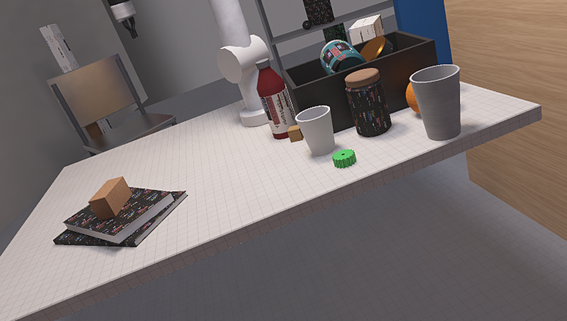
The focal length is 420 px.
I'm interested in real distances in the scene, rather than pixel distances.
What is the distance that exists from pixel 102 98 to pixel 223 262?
1.32 m

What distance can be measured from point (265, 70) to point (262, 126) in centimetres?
20.3

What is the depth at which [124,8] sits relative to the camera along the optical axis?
1.30 metres

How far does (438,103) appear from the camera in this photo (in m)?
0.67

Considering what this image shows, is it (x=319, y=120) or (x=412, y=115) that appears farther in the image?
(x=412, y=115)

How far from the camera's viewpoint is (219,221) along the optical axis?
27.66 inches

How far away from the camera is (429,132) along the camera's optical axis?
0.71 meters

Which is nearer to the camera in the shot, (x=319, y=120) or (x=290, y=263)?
(x=319, y=120)

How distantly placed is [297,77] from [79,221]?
575 mm

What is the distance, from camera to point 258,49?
103.6 cm

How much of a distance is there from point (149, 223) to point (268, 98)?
0.36m

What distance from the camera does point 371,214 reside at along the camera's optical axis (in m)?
1.71

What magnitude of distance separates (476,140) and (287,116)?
394mm

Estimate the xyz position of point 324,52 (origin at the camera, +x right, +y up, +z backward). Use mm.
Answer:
(91, 237, -917)

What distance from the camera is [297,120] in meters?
0.78

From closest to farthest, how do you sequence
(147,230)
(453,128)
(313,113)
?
(453,128) < (147,230) < (313,113)

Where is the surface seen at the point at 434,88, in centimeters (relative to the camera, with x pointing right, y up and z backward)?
(23.9, 11.4, -65.6)

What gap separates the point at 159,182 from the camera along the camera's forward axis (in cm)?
94.8

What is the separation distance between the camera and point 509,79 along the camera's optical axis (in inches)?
49.09

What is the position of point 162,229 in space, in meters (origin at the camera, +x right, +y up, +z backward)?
(-0.215, -0.123, -0.741)

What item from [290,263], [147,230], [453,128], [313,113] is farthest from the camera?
[290,263]

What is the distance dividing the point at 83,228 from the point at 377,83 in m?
0.61
